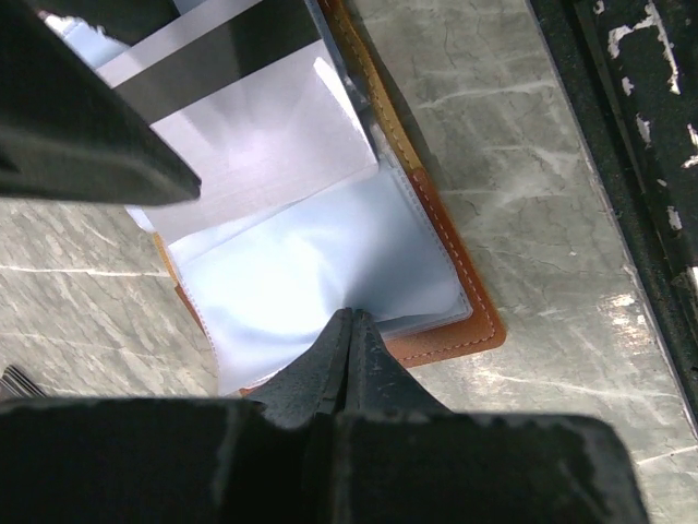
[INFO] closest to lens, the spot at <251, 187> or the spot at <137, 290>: The spot at <251, 187>
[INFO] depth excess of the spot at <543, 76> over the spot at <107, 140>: 25 millimetres
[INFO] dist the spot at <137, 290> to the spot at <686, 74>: 197 millimetres
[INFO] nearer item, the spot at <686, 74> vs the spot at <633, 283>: The spot at <686, 74>
